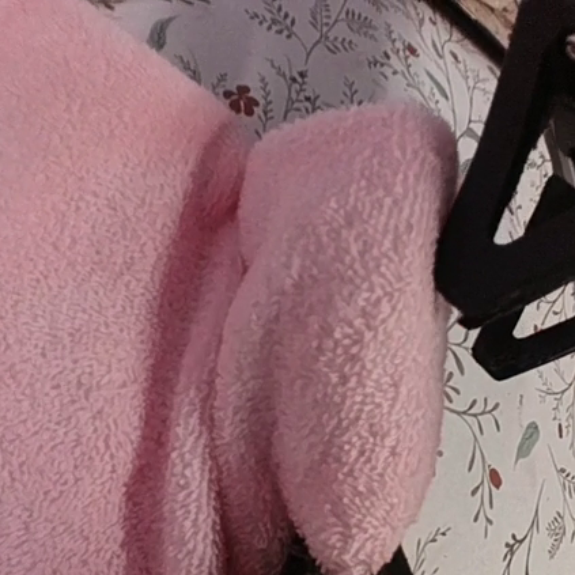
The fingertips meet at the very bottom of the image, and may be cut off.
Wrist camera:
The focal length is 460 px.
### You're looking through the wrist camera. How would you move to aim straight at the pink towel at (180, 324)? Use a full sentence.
For a straight-on approach to the pink towel, shift the end effector 1.5 inches to the left and 1.7 inches up.

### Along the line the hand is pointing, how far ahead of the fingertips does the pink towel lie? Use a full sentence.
Along the gripper's pointing direction, the pink towel lies ahead of the fingertips by 1.1 inches.

